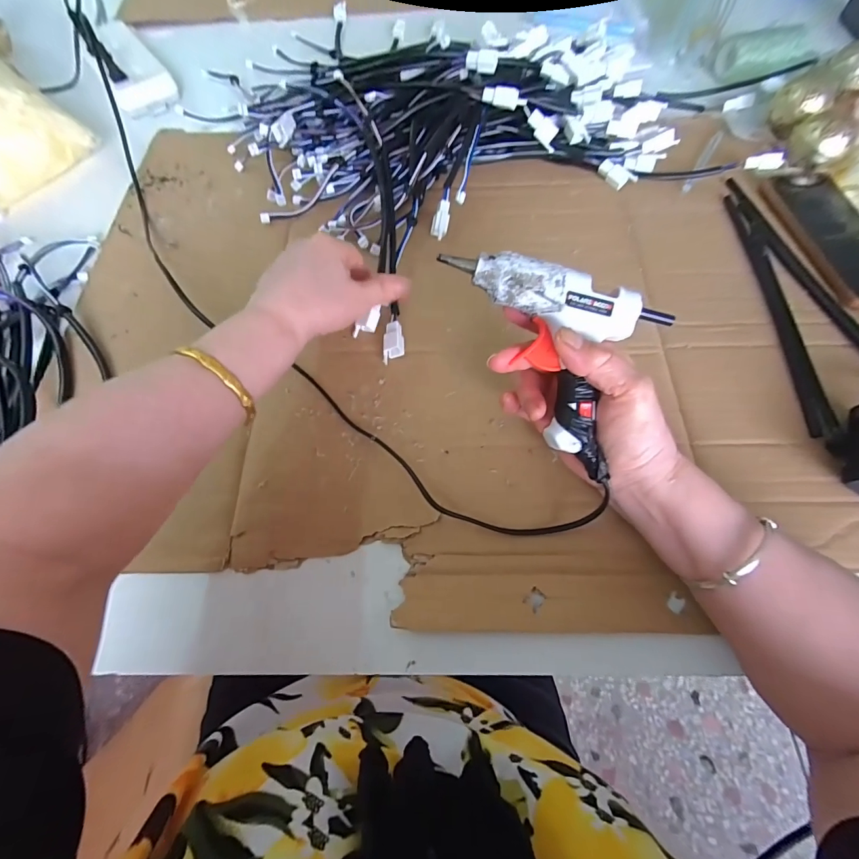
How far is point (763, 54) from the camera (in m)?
0.50
